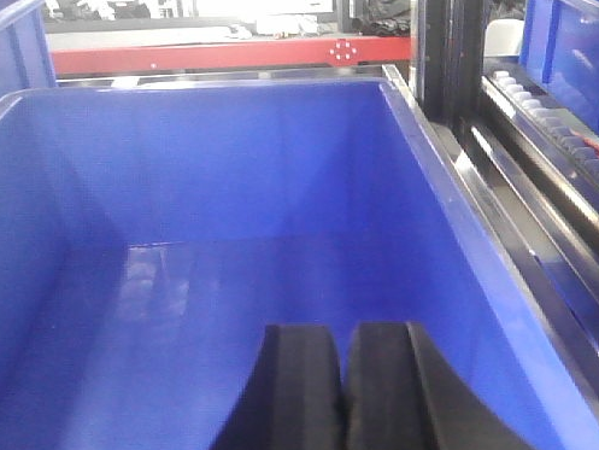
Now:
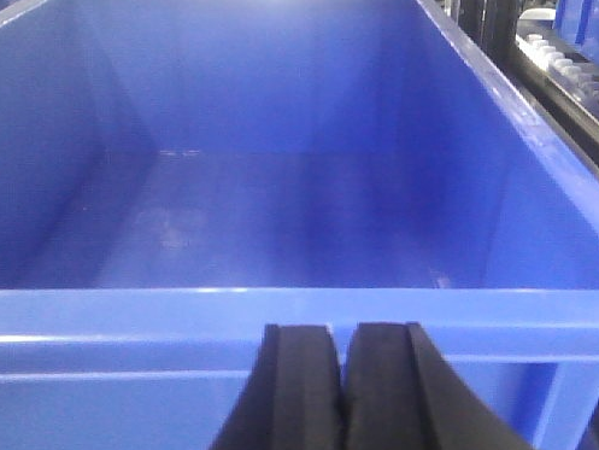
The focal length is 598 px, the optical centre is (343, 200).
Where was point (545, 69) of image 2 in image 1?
[512, 116]
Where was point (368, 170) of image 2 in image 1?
[343, 253]
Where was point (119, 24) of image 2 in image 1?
[80, 128]
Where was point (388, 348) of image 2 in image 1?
on the gripper
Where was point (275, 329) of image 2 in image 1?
on the gripper
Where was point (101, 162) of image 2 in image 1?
[70, 264]
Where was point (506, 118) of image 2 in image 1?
[473, 273]
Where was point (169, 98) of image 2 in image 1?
[136, 194]
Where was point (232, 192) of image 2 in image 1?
[205, 292]
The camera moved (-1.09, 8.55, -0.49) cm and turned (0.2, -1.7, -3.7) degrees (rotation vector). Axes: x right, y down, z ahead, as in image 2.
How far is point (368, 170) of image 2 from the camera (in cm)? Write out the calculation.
Same point in image 1: (343, 253)
Lens distortion: small
Corrected for the turn = (343, 253) rotated by (-0.2, 1.7, 3.7) degrees = (357, 256)
Parallax in y = 256 − 170 = 86 px
Pixels from centre = 256 − 200 = 56 px
Depth = (focal length × move down − pixels from centre × move ahead) ÷ parallax = (598 × 8.55 − 56 × (-0.49)) ÷ 86 = (5112.9 − (-27.44)) ÷ 86 = 5140.34 ÷ 86 = 59.8 cm
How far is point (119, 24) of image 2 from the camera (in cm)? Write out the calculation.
Same point in image 1: (80, 128)
Lens distortion: small
Corrected for the turn = (80, 128) rotated by (-0.2, 1.7, 3.7) degrees = (106, 115)
Parallax in y = 115 − 24 = 91 px
Pixels from centre = 115 − 200 = -85 px
Depth = (focal length × move down − pixels from centre × move ahead) ÷ parallax = (598 × 8.55 − (-85) × (-0.49)) ÷ 91 = (5112.9 − 41.65) ÷ 91 = 5071.25 ÷ 91 = 55.7 cm
